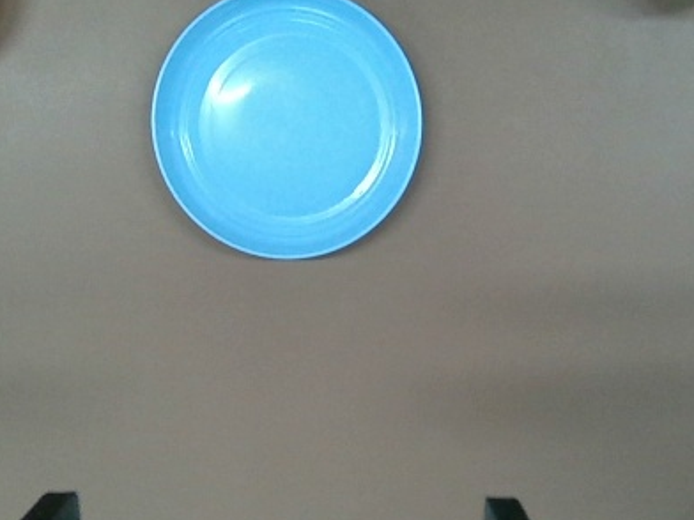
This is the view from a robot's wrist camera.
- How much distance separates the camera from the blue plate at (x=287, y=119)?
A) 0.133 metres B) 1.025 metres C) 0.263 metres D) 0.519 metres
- D
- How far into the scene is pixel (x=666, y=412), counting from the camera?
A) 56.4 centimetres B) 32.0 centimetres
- A
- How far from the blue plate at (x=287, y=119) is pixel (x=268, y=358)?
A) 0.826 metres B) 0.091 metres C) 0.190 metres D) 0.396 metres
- C
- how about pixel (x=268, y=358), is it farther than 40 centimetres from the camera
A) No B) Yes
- B
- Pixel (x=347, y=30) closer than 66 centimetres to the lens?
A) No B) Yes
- B
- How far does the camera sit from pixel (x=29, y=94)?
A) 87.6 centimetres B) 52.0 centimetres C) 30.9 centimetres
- B
